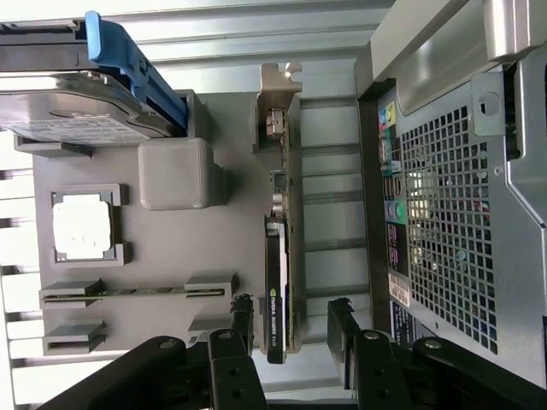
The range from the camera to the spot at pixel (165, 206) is 13.7cm.
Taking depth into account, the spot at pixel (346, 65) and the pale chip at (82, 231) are 25.1cm apart.
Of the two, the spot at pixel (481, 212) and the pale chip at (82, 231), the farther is the pale chip at (82, 231).
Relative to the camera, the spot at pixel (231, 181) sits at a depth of 27.7cm.
